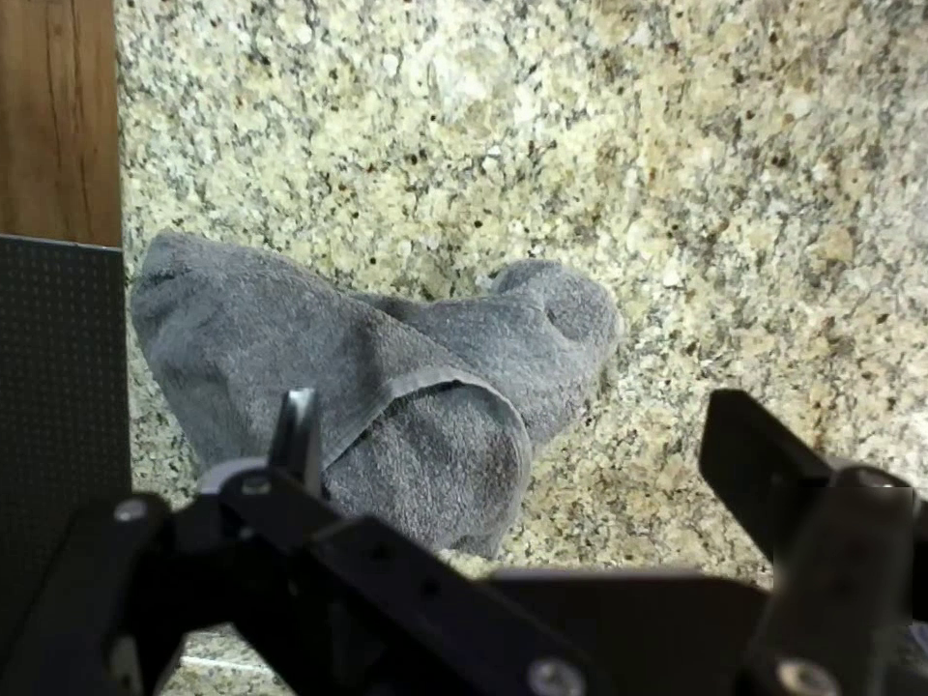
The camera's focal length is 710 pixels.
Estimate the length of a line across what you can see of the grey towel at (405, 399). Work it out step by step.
Physical span ≈ 26.9 cm
Endpoints: (157, 381), (578, 412)
Span in pixels = √((578 − 157)² + (412 − 381)²) = 422 px
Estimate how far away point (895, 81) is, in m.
0.418
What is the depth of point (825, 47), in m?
0.414
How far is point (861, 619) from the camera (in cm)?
7.9
